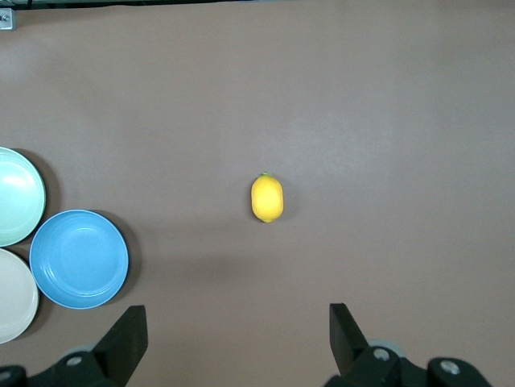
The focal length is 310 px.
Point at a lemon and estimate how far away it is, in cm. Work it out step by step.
Pixel: (267, 189)
Edge pixels: (267, 173), (267, 222)
Size in pixels = 222 − 173 = 49 px
True size ≈ 8.8 cm
Depth = focal length × true size ÷ size in pixels = 310 × 8.8 ÷ 49 = 55.7 cm
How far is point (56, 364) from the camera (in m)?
0.103
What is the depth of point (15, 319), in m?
0.629
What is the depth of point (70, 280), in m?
0.622
